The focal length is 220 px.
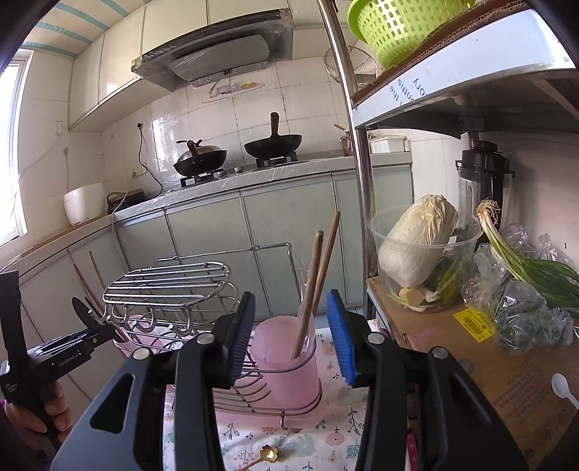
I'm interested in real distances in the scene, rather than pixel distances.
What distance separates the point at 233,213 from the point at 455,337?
885mm

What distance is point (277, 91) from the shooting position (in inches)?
47.93

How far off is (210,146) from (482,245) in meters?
1.212

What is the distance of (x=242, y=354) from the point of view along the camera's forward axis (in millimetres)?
85

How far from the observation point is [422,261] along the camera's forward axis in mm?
329

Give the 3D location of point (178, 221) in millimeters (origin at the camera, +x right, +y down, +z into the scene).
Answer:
(-525, -84, 935)

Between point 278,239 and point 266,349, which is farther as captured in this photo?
point 278,239

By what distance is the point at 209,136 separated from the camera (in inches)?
51.43

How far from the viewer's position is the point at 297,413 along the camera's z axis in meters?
0.212

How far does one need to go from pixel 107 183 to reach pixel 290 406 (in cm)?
201.8

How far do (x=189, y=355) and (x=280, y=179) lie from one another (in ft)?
2.844

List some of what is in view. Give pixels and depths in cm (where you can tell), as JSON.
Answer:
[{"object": "green basket", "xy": [402, 25]}, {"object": "little gold spoon", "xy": [266, 454]}, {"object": "floral cloth", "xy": [325, 438]}, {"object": "napa cabbage", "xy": [420, 242], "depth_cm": 33.4}, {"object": "white spoon", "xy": [562, 387]}]

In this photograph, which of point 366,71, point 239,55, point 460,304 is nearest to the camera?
point 460,304

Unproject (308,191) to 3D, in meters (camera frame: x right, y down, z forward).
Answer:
(0.068, -0.198, 0.901)

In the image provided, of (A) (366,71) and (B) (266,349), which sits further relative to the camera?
(A) (366,71)

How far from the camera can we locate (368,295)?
522mm

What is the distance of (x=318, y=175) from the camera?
2.882 feet

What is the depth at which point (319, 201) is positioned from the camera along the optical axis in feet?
2.998
